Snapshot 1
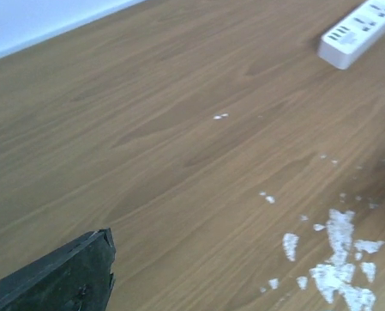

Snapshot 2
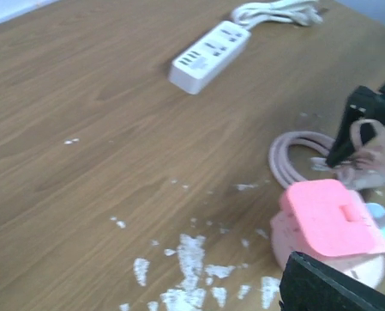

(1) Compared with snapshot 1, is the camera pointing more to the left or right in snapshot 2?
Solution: right
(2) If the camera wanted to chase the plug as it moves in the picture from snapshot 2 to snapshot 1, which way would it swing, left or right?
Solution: right
